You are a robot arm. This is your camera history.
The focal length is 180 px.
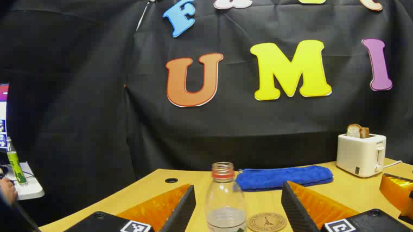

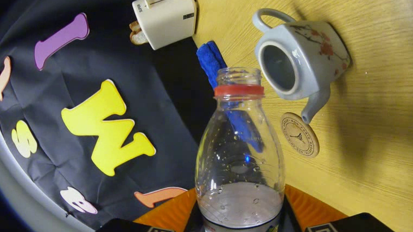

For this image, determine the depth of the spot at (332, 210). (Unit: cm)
7.1 centimeters.
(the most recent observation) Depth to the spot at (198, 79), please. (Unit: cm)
59.1 centimeters.
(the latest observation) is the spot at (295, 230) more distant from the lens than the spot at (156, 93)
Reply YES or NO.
NO.
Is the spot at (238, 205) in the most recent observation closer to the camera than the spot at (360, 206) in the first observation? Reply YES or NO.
YES.
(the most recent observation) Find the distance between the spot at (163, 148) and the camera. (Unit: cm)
61.2 centimeters.
